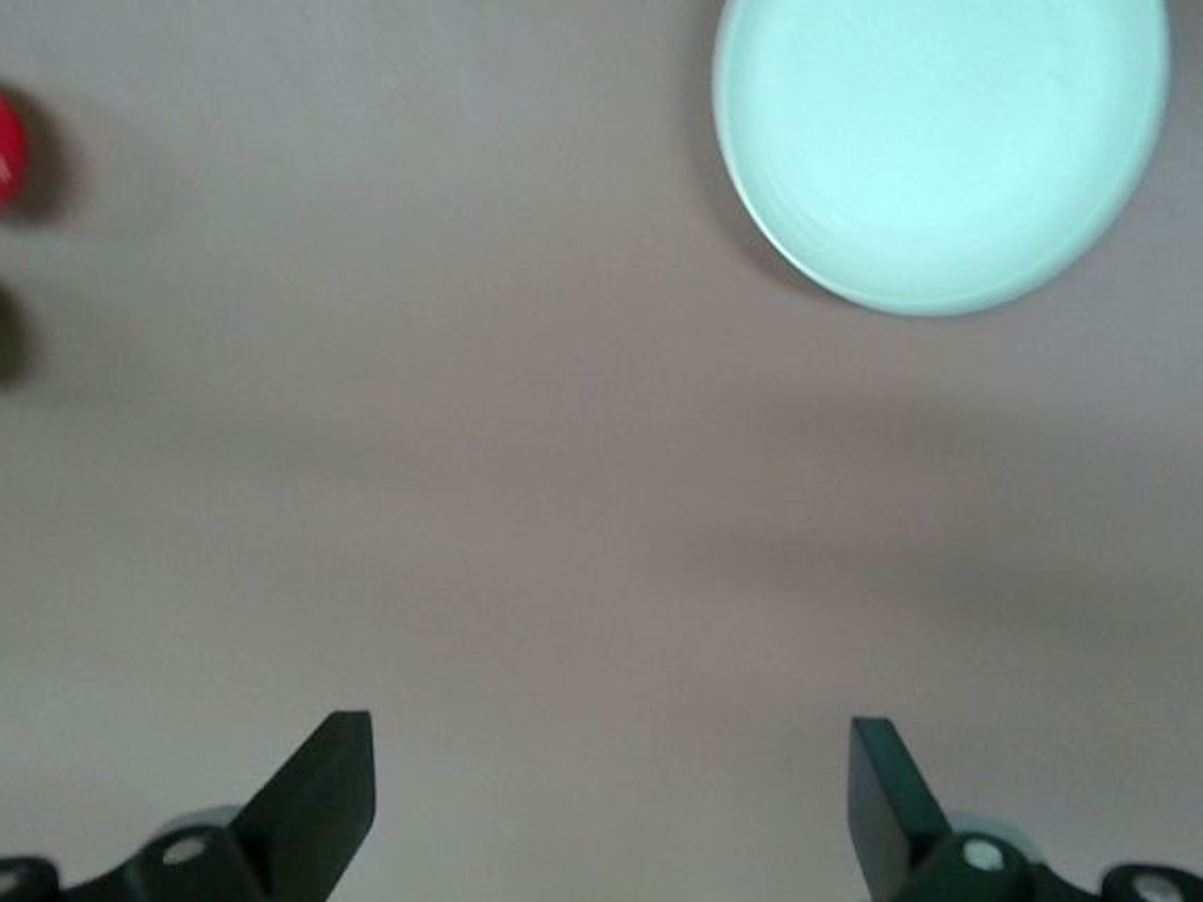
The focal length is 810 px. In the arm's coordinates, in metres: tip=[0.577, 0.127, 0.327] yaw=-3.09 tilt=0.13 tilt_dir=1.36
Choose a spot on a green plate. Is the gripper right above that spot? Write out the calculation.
Green plate: pixel (939, 112)
Spot straight below the gripper: (667, 404)
Gap right in the image ≈ 0.149 m
Gap up in the image ≈ 0.162 m
Image right, in the arm's axes = (cos(yaw), sin(yaw)) = (cos(-3.09), sin(-3.09)) = (-0.999, -0.052)
Image up, in the arm's axes = (-sin(yaw), cos(yaw)) = (0.052, -0.999)
Move = gap right × image right + gap up × image up = 0.149 × (-0.999, -0.052) + 0.162 × (0.052, -0.999) = (-0.140, -0.170) m
New position = tip + move = (0.577, 0.127) + (-0.140, -0.170) = (0.437, -0.043) m
Length of the move = √((-0.140)² + (-0.170)²) = 0.220 m
Lined up (within 0.02 m)? 0.220 ≥ 0.02, so no
